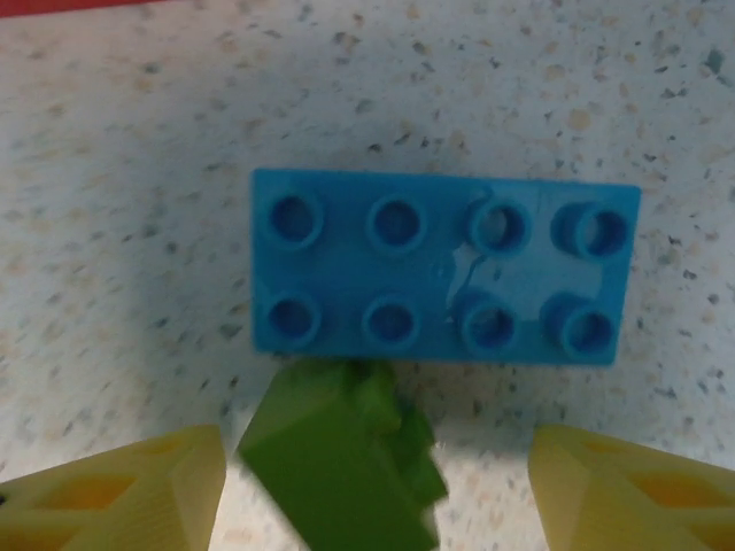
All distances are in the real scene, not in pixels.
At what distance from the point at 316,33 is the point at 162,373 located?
7.8 centimetres

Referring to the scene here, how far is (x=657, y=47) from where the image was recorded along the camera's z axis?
8.5 cm

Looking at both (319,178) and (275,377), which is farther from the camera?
(275,377)

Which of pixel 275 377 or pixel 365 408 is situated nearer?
pixel 365 408

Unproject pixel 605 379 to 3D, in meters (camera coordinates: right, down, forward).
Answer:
(0.052, 0.022, 0.098)

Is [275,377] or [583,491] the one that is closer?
[583,491]

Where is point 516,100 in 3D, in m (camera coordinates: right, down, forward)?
(0.029, -0.035, 0.087)

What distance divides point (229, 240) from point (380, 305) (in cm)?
3.9

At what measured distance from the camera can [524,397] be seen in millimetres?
100

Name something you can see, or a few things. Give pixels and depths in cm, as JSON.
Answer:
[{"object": "tilted green lego", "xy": [339, 454], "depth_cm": 6.8}, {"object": "blue lego", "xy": [442, 273], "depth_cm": 7.4}]

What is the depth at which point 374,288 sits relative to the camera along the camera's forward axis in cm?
7.5

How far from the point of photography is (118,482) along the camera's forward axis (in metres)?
0.07

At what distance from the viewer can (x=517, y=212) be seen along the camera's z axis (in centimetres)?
7.2

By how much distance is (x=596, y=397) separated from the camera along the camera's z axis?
99 millimetres

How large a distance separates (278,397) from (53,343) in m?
0.06

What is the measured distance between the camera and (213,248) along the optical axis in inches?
3.69

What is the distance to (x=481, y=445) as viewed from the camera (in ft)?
0.34
